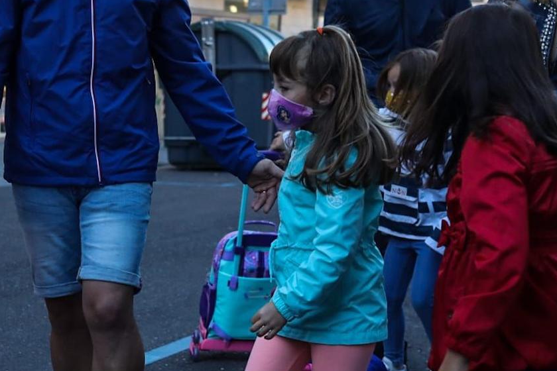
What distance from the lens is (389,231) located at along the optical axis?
5.08m

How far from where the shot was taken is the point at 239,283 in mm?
4975

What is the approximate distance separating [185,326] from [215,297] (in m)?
1.57

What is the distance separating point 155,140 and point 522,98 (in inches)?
58.3

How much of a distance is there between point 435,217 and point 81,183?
1.72m

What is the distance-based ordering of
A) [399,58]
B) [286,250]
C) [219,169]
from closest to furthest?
[286,250] < [399,58] < [219,169]

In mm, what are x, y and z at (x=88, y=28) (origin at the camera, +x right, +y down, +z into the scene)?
(-553, -456, 3770)

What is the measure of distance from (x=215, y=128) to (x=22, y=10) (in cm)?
68

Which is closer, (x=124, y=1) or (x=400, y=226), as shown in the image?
(x=124, y=1)

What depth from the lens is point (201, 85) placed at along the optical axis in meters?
4.06

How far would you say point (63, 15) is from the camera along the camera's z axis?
12.3ft

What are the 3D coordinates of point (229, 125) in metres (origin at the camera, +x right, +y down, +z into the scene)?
(-0.15, -0.18, 3.97)

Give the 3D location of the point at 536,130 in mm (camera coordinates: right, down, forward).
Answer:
(543, -114, 2746)

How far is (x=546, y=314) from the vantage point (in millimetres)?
2747

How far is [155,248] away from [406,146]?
6.75 metres

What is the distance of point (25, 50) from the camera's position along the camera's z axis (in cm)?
379

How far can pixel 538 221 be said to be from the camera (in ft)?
9.02

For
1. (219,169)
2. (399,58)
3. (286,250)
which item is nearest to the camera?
(286,250)

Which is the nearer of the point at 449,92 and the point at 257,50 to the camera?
the point at 449,92

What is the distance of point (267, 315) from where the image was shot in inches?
132

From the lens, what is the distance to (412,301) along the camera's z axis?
496 cm

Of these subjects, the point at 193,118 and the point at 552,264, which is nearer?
the point at 552,264

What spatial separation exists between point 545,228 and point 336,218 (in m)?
0.80
